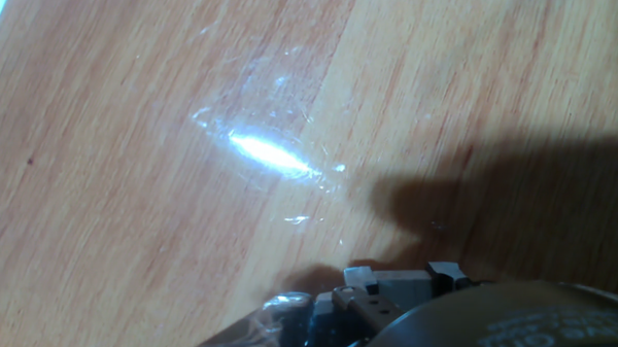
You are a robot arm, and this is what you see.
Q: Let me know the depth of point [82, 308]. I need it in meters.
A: 0.246 m.
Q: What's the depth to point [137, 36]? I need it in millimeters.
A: 242 mm.
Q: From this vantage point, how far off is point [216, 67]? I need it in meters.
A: 0.241 m.
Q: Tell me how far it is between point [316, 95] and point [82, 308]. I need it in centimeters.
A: 16.4 cm.
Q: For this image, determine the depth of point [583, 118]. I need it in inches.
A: 9.2 in.
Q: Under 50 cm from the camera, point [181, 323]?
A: Yes.
